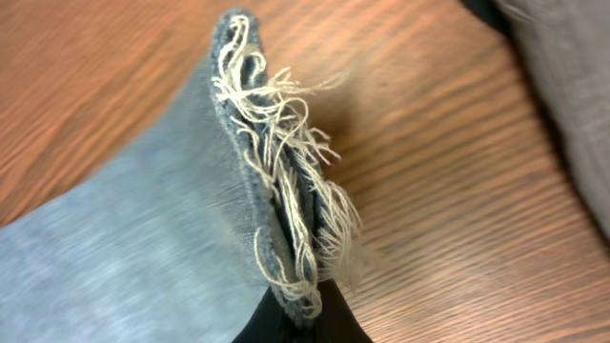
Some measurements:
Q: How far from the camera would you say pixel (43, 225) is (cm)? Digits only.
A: 25.3
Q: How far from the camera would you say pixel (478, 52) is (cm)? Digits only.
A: 16.1
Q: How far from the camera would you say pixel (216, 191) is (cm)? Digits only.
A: 21.1
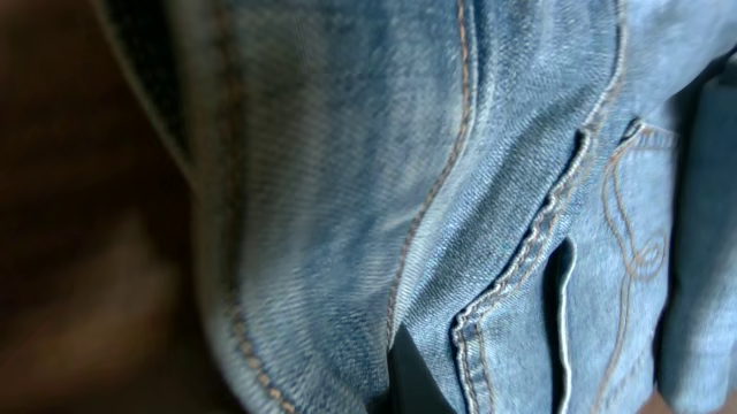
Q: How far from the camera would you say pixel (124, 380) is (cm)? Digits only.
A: 7.3
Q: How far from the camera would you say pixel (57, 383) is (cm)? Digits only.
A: 6.8
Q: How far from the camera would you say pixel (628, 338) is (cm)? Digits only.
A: 19.1
